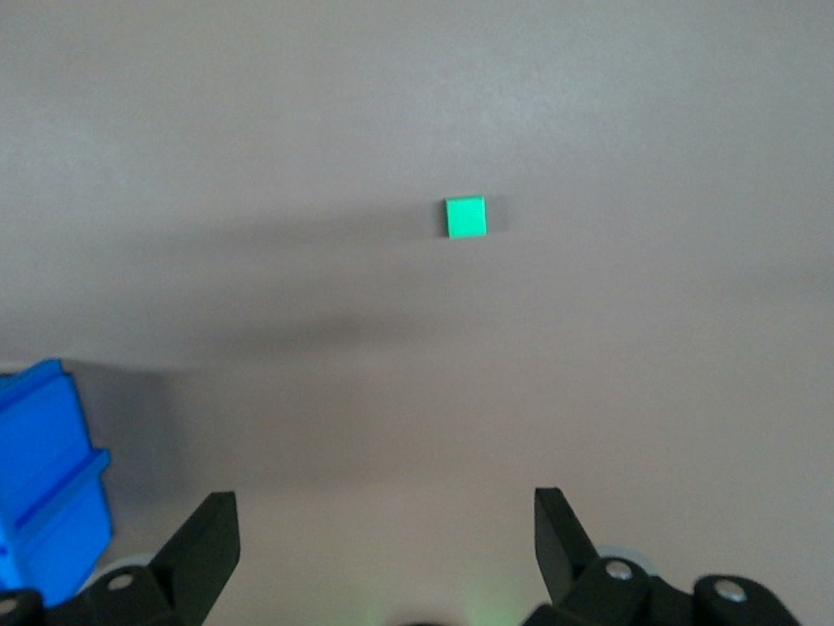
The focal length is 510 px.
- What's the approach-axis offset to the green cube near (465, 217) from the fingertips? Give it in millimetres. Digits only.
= 326
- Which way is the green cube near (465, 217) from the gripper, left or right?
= right
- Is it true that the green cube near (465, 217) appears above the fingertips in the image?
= yes
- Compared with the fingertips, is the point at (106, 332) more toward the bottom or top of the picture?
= top
